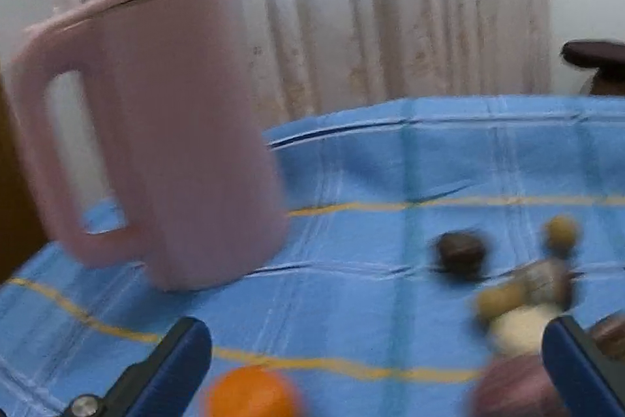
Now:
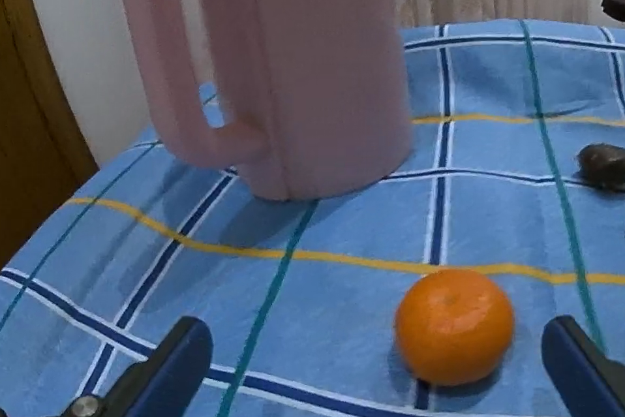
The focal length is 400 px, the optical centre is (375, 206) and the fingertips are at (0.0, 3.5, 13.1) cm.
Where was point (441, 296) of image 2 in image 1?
[235, 389]
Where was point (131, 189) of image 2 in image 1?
[58, 273]
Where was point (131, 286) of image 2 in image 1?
[49, 356]
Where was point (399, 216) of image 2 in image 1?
[247, 311]
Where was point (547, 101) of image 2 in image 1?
[421, 185]
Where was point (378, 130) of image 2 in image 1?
[246, 227]
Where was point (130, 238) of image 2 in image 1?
[50, 317]
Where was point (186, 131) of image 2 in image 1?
[74, 240]
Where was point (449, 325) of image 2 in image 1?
[235, 413]
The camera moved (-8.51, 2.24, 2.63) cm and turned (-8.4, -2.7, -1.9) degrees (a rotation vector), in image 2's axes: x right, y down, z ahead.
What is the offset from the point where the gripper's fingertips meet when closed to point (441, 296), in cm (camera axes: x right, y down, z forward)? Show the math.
Match in image 1: (235, 389)
Lens distortion: too large to triangulate
Estimated depth ≈ 14.5 cm
Right of the camera ≈ 2.5 cm
Down from the camera ≈ 3.4 cm
Offset = (right, down, depth) - fingertips = (2.5, 3.4, 14.5) - (0.0, 3.5, 13.1) = (2.5, -0.1, 1.4) cm
Between the fingers? maybe
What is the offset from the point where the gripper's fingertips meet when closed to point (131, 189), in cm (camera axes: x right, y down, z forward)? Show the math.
Match in image 1: (58, 273)
Lens distortion: too large to triangulate
Estimated depth ≈ 24.2 cm
Right of the camera ≈ -17.0 cm
Down from the camera ≈ -1.2 cm
Offset = (right, down, depth) - fingertips = (-17.0, -1.2, 24.2) - (0.0, 3.5, 13.1) = (-17.0, -4.7, 11.1) cm
Between the fingers? no
